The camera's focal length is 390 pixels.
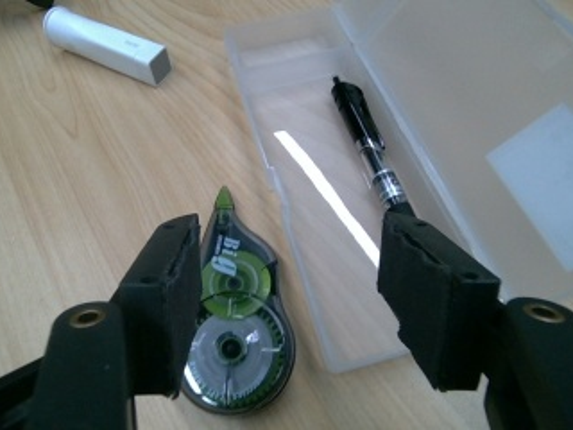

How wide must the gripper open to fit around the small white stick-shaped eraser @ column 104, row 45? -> Approximately 2.4 centimetres.
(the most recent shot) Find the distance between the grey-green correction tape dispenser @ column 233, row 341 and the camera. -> It's roughly 15.4 centimetres from the lens.
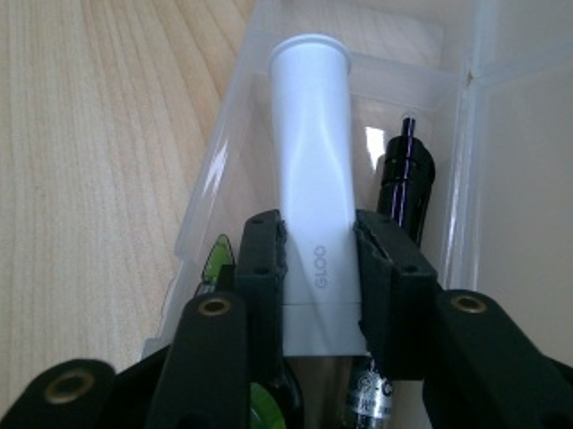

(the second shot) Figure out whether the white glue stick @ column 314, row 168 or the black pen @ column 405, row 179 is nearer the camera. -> The white glue stick.
